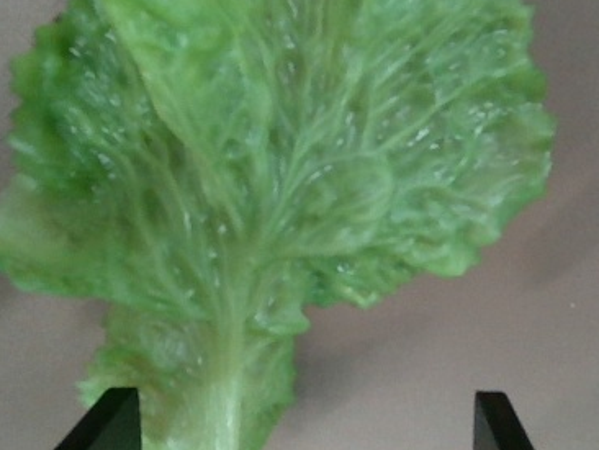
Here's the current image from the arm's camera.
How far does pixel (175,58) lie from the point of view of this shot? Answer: 107 mm
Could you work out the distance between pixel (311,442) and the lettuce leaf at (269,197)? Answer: 115 mm
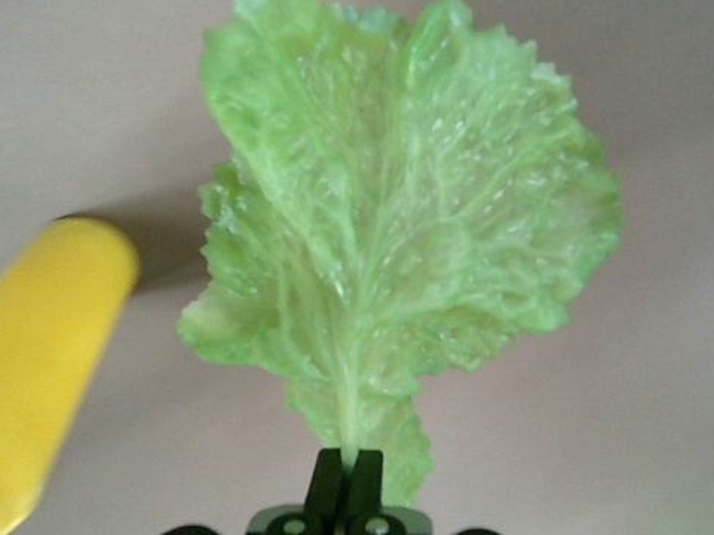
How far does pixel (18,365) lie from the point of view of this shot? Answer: 191 mm
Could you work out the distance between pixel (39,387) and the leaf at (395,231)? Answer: 142 mm
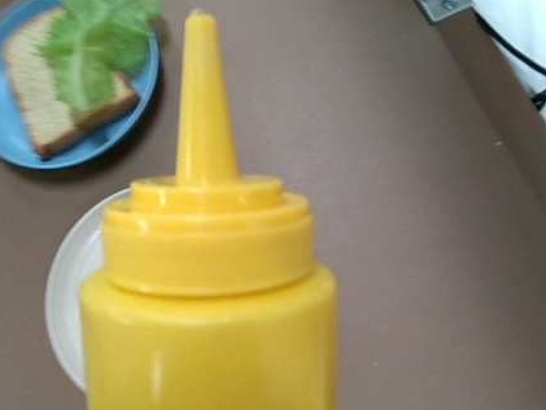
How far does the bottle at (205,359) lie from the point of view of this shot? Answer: 75 mm
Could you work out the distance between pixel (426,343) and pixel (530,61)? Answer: 267 mm
